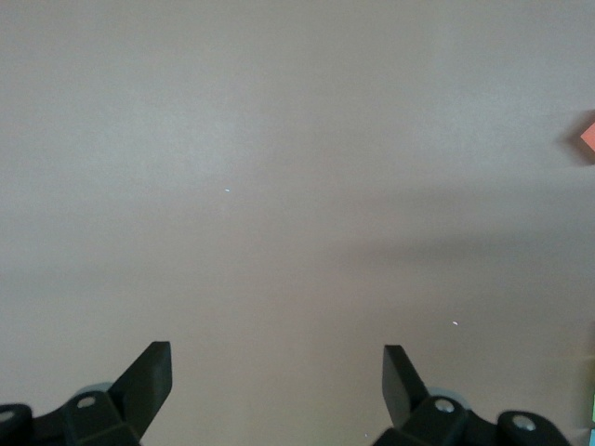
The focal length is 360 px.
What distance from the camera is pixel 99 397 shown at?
107mm

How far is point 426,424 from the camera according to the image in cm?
9.7

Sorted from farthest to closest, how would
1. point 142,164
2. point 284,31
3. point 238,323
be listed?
1. point 238,323
2. point 142,164
3. point 284,31

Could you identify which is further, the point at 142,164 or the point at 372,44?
the point at 142,164

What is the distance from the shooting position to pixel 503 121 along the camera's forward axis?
54.9cm

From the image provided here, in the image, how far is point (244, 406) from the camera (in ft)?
2.095

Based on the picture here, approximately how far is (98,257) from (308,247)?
350 mm

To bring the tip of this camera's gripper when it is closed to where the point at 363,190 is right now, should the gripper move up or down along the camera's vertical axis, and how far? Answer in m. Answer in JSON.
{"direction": "up", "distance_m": 0.121}

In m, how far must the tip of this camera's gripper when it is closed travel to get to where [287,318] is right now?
0.454

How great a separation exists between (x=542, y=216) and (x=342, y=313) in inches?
14.10

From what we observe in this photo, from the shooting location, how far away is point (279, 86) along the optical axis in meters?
0.545

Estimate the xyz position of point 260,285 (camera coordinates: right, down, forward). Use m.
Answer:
(-0.066, 0.098, 0.600)

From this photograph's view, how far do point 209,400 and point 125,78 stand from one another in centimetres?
55.5

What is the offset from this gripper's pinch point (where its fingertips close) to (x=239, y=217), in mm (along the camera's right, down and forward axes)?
(-88, -77, 417)

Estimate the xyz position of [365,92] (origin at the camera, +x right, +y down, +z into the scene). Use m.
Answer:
(0.099, -0.204, 0.545)

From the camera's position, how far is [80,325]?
61.7 cm

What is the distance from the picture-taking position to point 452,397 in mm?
628

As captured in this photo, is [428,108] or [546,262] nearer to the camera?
[428,108]

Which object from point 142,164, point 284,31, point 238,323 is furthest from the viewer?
point 238,323

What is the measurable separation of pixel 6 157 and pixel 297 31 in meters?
0.501

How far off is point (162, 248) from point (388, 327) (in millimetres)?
400

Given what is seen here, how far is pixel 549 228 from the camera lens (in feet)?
1.892

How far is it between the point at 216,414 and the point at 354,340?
0.933 feet

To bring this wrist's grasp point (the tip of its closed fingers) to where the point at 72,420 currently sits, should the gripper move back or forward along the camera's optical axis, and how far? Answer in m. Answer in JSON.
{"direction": "back", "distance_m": 0.067}

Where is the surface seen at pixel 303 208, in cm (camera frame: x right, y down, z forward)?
(0.5, -2.9, 57.6)

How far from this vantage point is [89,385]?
63.7 centimetres

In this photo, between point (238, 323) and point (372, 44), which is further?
point (238, 323)
